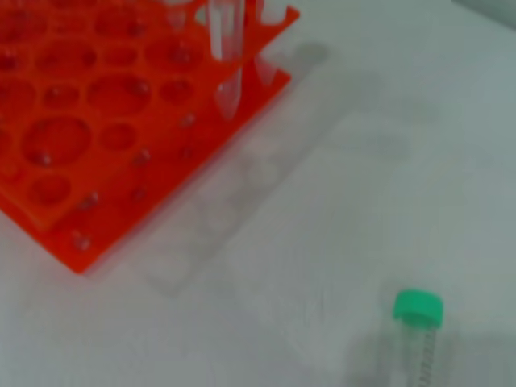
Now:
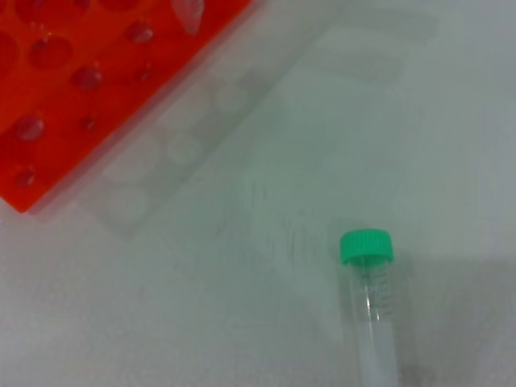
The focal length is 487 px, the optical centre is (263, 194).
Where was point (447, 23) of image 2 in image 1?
[452, 110]
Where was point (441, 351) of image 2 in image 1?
out of view
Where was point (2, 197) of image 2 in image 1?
[60, 260]
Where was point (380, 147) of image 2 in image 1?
[398, 217]
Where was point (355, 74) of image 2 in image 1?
[373, 153]
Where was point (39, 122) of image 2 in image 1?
[95, 193]
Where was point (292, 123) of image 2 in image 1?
[318, 195]
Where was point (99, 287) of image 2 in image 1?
[145, 343]
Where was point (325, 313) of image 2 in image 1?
[355, 371]
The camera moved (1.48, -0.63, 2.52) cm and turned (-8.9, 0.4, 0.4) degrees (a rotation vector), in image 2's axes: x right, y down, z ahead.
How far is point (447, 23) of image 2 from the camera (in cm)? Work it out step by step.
Same point in image 1: (452, 110)
Lens distortion: small
Corrected for the turn = (452, 110) rotated by (8.9, -0.4, -0.4) degrees = (455, 28)
Disparity in x = 455 - 447 = 8 px, too small to triangulate
Depth by eye ≈ 29.5 cm
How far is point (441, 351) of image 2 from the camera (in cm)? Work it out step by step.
Same point in image 1: out of view, so can't triangulate
Depth by eye ≈ 21.0 cm
